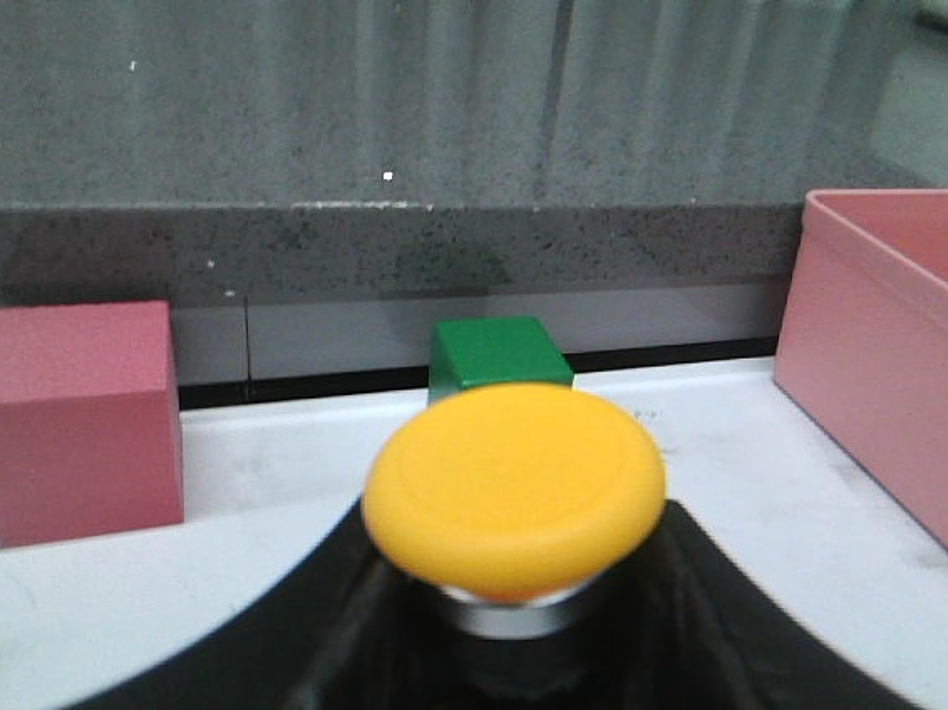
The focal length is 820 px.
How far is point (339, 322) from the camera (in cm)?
35.8
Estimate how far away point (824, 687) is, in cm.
7.3
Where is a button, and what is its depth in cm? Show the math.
Pixel: (516, 489)
Edges: (371, 535), (654, 446)
Apparent size = √((654 - 371)² + (535 - 446)²) = 297 px
Physical size ≈ 3.9 cm
Distance from the camera = focal length × physical size / apparent size = 820 × 3.9 / 297 = 10.8 cm
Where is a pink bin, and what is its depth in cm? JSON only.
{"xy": [922, 347], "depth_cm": 33.5}
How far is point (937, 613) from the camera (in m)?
0.312
